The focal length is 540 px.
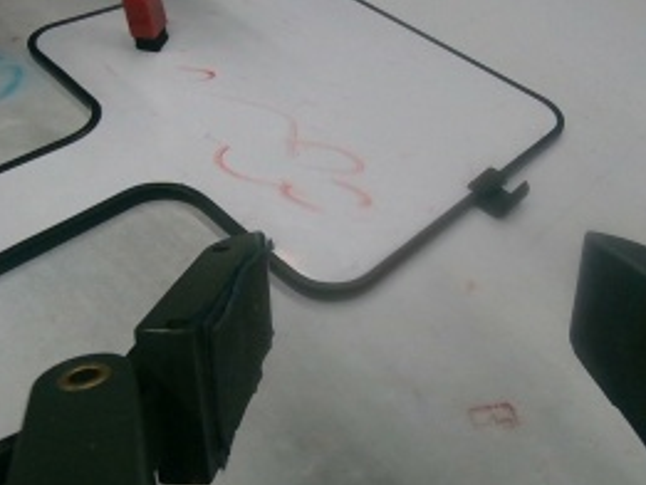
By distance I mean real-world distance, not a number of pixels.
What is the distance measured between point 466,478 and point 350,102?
0.16 meters

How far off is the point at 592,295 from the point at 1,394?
147 mm

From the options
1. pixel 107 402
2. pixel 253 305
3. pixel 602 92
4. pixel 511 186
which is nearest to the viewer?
pixel 107 402

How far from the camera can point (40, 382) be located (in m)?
0.07

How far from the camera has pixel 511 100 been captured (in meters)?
0.25

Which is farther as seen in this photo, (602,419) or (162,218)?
(162,218)

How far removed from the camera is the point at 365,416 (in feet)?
0.48

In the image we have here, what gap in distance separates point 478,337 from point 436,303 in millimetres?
18

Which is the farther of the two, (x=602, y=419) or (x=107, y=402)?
(x=602, y=419)

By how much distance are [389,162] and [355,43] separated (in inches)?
3.62

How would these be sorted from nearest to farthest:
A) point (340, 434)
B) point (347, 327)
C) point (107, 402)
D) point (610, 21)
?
point (107, 402), point (340, 434), point (347, 327), point (610, 21)

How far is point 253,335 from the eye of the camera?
9.1cm

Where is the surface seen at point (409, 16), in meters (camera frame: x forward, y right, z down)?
(0.304, 0.050, -0.128)

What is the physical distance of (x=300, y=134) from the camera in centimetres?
22.1

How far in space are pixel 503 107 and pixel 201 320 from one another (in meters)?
0.21

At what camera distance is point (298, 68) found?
0.26 meters

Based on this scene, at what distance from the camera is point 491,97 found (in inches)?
9.77

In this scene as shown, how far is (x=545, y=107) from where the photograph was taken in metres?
0.25

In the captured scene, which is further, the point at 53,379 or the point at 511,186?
the point at 511,186

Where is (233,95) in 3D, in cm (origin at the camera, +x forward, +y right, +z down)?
(23.7, -3.7, -6.3)

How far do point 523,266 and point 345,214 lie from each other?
6.6 cm

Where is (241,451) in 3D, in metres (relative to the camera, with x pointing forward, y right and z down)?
(0.140, -0.021, 0.054)

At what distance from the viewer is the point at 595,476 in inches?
5.38
